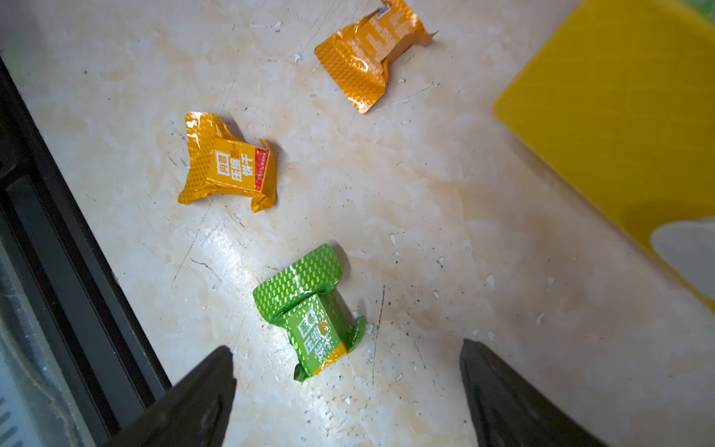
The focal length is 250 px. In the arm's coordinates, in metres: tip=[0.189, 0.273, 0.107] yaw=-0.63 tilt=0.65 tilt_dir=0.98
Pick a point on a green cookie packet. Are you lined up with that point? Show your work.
Green cookie packet: pixel (296, 303)
Spot straight below the gripper: (354, 312)
Error right in the picture ≈ -0.041 m
Error up in the picture ≈ 0.009 m
Picture right, in the arm's axes = (cos(yaw), sin(yaw)) = (cos(-0.63), sin(-0.63)) = (0.808, -0.589)
Picture up, in the arm's axes = (-sin(yaw), cos(yaw)) = (0.589, 0.808)
Move = error right · picture right + error up · picture up = -0.041 · (0.808, -0.589) + 0.009 · (0.589, 0.808) = (-0.028, 0.031) m
Goal = tip + move = (0.189, 0.273) + (-0.028, 0.031) = (0.161, 0.304) m
Distance to move = √((-0.028)² + 0.031²) = 0.042 m
Lined up (within 0.02 m)? 0.042 ≥ 0.02, so no
